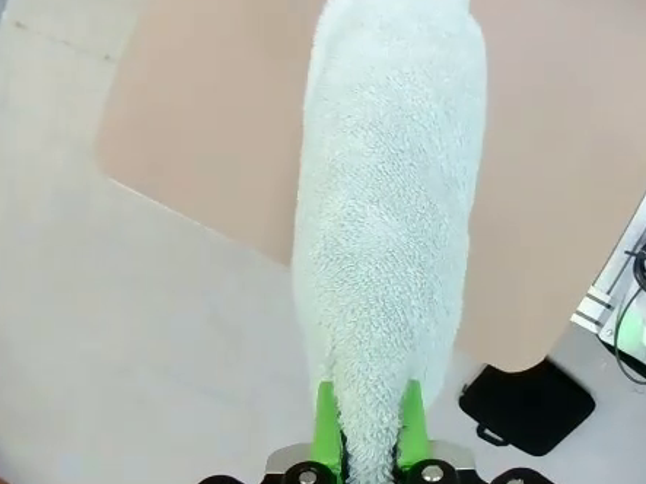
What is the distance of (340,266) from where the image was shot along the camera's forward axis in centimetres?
15.2

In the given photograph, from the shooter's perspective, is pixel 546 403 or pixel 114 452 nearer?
pixel 546 403

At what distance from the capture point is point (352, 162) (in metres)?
0.17

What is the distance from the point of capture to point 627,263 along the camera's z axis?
654 millimetres

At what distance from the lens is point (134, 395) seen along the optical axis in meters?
1.71

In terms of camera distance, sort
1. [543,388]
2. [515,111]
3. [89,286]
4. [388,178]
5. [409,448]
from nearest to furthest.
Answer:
[409,448] → [388,178] → [515,111] → [543,388] → [89,286]

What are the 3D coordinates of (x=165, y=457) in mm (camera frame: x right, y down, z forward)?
(-586, 775, 1763)

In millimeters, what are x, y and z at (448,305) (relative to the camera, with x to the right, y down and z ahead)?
(39, 19, 159)

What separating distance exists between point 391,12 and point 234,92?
384 millimetres

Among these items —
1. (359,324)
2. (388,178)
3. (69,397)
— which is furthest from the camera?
(69,397)

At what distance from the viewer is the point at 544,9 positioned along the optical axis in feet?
1.57

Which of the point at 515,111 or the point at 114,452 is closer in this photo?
the point at 515,111

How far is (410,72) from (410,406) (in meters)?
0.11

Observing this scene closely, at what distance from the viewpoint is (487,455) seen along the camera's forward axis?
159.0cm

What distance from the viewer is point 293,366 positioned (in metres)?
1.57

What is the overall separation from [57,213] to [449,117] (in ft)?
5.53

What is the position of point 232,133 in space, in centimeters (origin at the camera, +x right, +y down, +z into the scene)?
(-9.9, -11.8, 56.2)

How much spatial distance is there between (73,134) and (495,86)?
55.14 inches

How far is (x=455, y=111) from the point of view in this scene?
178 mm

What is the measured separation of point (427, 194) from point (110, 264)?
1.60 metres

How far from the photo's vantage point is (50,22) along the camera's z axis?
144.2 centimetres

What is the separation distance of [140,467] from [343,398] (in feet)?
6.51

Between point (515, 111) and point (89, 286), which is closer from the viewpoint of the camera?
point (515, 111)
